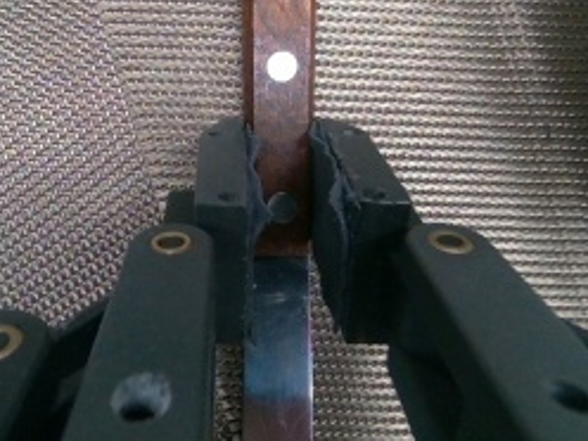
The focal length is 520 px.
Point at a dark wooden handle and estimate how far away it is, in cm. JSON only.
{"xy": [292, 32], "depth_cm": 9.3}
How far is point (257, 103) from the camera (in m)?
0.095
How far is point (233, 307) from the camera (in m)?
0.077
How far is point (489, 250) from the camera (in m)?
0.071
